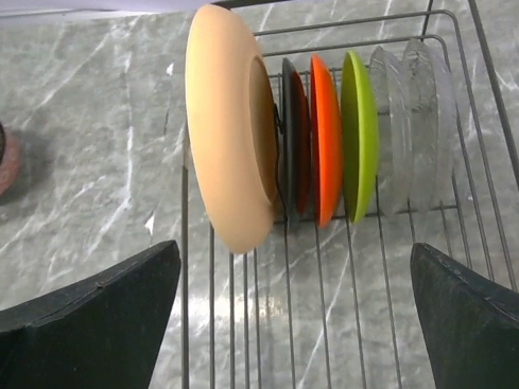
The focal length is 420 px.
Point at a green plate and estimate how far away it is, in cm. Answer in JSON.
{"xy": [359, 128], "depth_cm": 29.8}
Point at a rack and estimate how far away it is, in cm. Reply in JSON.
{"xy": [314, 343], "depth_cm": 39.1}
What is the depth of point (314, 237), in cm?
42.3
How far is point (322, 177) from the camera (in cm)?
30.6
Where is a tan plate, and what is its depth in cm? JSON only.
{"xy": [229, 98], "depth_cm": 26.3}
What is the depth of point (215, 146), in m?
0.256
